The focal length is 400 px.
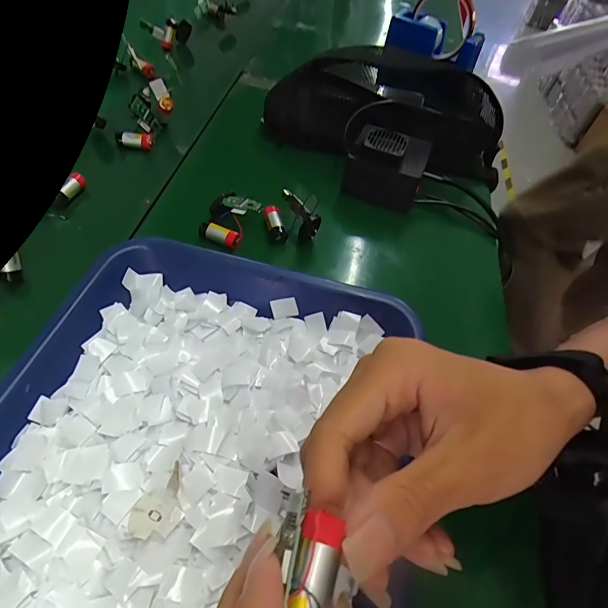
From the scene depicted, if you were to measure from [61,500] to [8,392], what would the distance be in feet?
0.230

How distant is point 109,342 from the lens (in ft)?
0.941

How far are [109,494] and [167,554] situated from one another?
4.7 centimetres

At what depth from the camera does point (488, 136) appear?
479 mm

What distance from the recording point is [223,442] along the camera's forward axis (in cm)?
24.7

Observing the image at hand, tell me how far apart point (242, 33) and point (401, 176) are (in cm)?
48.7

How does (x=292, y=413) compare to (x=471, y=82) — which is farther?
(x=471, y=82)

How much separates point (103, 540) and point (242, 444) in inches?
3.40

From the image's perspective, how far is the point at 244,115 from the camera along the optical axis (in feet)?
1.701

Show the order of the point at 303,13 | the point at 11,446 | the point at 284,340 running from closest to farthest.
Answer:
the point at 11,446 → the point at 284,340 → the point at 303,13

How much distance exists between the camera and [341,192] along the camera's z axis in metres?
0.441

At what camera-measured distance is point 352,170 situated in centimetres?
41.4

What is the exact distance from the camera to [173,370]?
0.904 ft

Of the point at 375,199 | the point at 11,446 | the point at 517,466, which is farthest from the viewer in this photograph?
the point at 375,199

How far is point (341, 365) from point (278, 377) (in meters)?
0.047

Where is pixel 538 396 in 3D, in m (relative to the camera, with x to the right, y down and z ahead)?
(0.095, 0.038, 0.162)

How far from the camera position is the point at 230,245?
0.364 m

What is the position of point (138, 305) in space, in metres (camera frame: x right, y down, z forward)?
(-0.130, 0.002, 0.313)

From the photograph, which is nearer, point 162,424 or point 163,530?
point 163,530

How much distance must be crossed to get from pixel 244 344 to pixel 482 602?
0.229 meters

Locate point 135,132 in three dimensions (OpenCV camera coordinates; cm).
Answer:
(-18.8, -19.1, 44.6)

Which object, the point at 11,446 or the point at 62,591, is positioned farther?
the point at 11,446

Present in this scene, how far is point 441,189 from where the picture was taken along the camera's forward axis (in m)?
0.428
